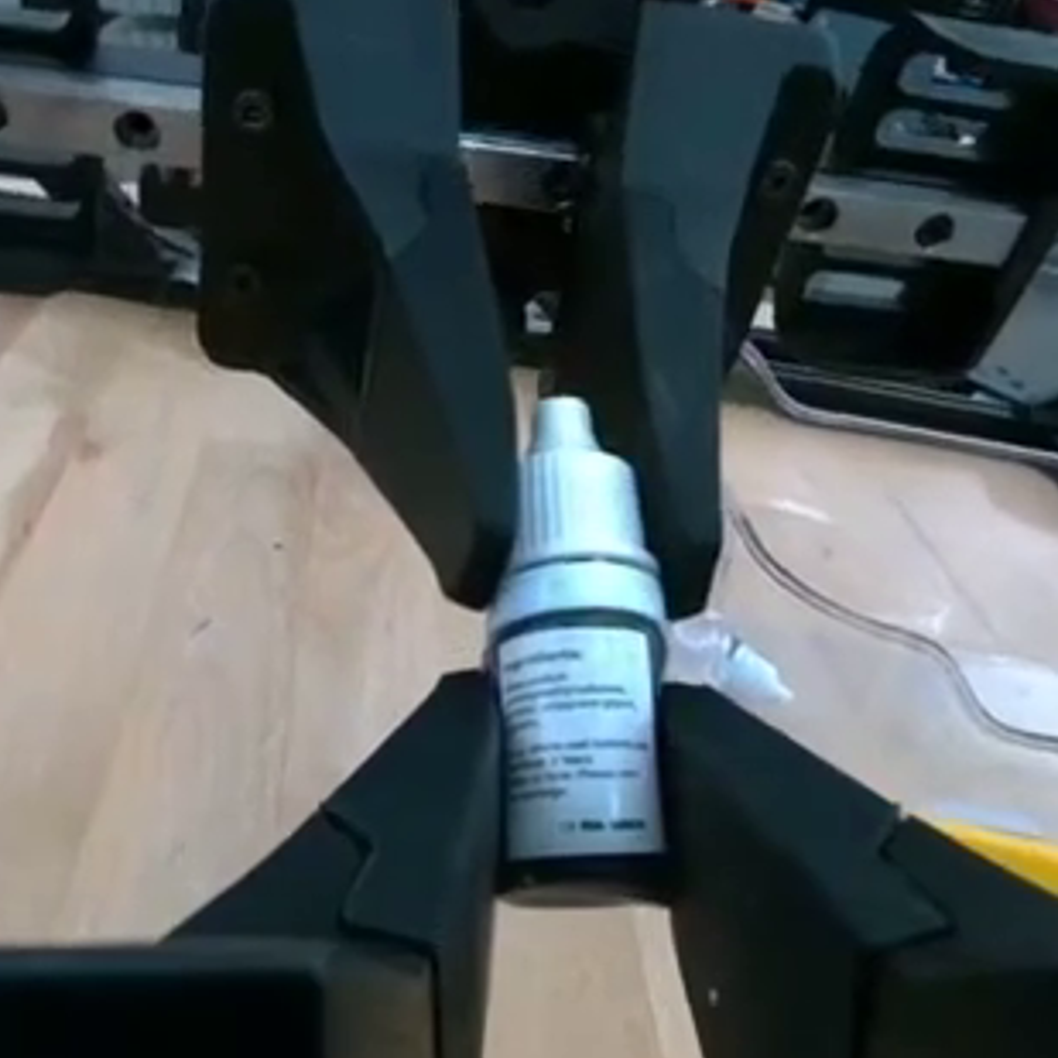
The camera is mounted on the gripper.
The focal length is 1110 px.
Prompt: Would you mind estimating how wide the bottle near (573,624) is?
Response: I'd estimate 15mm.

